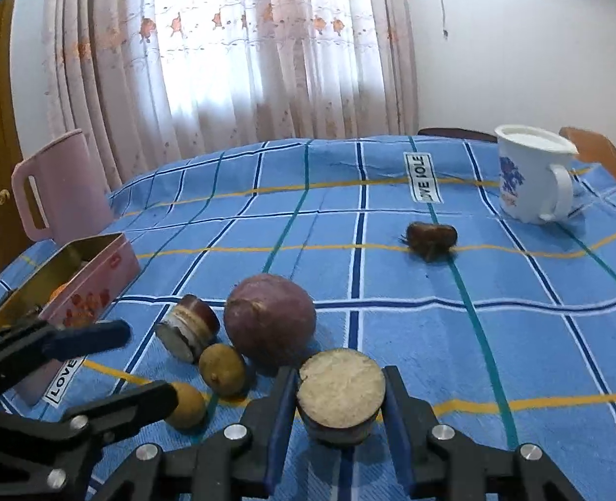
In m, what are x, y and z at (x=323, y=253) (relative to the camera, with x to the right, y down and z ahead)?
(0.013, 0.003, 0.259)

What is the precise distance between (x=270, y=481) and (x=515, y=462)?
0.066m

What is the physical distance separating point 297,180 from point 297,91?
1.267 m

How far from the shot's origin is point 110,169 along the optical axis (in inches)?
37.45

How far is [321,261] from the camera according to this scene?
0.249 metres

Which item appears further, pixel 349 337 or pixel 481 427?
pixel 349 337

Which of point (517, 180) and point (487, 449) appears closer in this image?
point (487, 449)

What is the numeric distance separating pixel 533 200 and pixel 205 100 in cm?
134.0

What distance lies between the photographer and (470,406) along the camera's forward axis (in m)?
0.109

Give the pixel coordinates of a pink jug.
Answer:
(61, 182)

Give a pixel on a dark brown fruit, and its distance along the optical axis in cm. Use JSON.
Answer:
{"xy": [431, 237], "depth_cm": 22.4}

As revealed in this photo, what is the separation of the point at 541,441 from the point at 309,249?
0.229m

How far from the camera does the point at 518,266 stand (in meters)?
0.204

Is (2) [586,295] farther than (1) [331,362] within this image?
Yes

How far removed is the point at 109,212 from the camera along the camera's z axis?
0.523 metres

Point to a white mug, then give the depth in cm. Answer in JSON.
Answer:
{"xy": [531, 180], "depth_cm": 24.4}

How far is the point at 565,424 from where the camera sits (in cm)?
8.4

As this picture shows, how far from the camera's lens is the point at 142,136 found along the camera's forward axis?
3.336ft

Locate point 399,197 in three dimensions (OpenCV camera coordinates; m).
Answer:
(0.108, -0.065, 0.348)

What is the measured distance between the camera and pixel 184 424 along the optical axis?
0.123m

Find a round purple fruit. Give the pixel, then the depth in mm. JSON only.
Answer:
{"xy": [270, 320], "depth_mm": 142}
